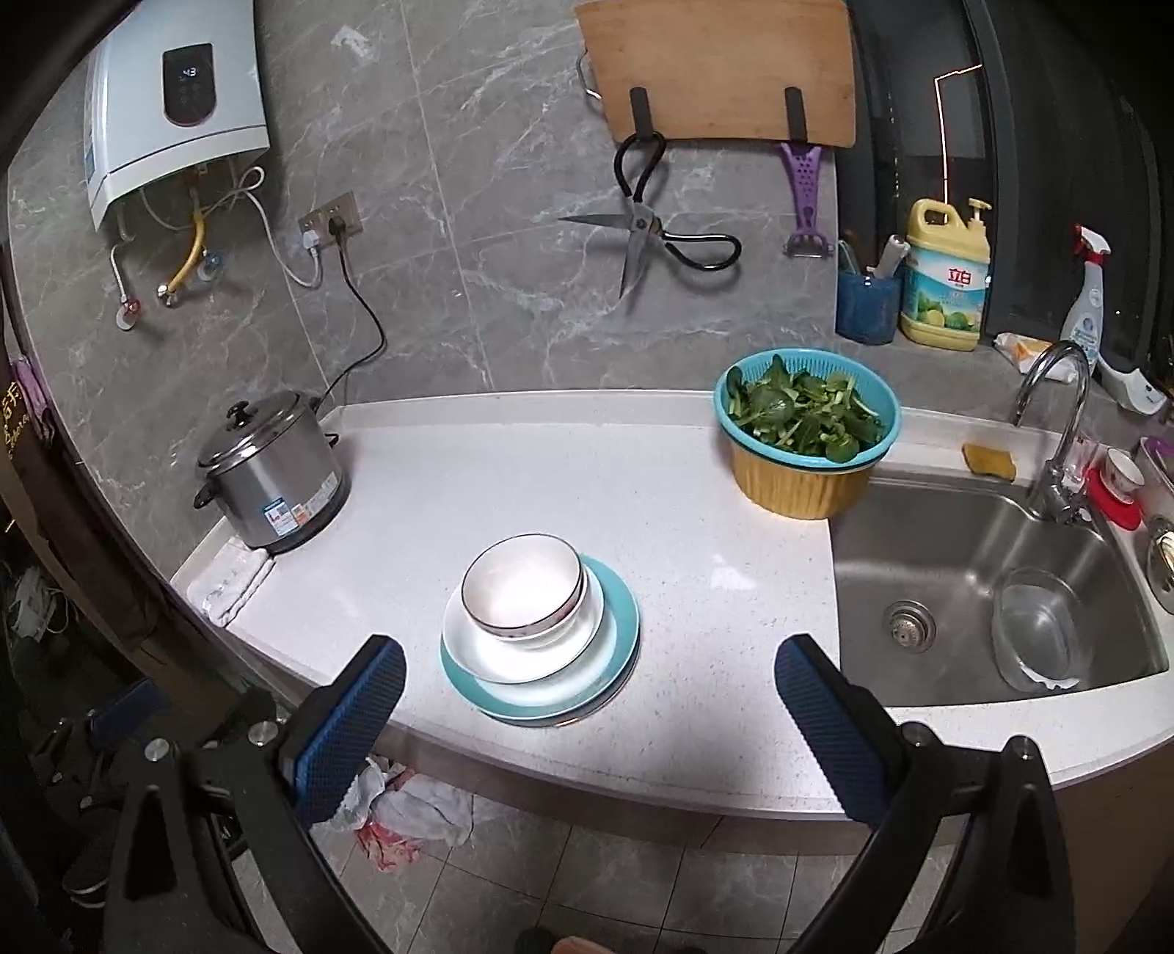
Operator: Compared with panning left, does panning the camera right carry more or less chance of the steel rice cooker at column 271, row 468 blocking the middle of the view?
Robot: less
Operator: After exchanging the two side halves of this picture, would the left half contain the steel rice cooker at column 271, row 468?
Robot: no
